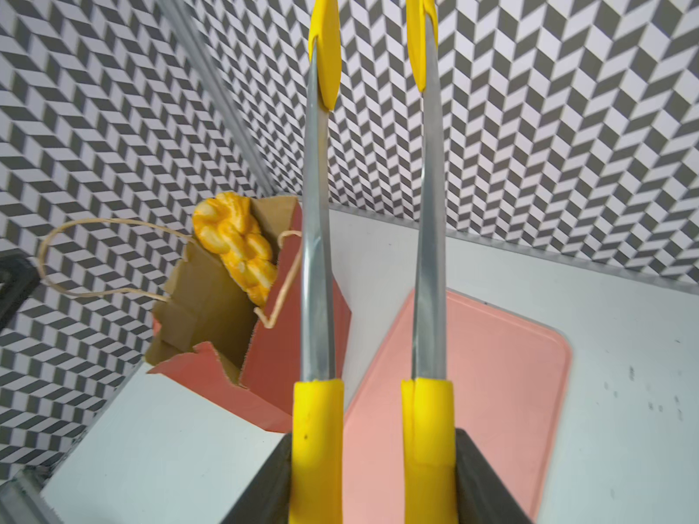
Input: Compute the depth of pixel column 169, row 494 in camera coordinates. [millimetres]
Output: 435 millimetres.
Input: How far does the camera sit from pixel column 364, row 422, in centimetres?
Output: 43.8 centimetres.
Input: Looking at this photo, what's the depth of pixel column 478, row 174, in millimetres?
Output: 467 millimetres.
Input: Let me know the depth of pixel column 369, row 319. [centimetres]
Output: 53.8 centimetres.
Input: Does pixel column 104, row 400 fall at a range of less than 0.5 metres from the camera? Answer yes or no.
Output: No.
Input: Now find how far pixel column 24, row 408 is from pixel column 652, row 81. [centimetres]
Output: 96.9 centimetres.
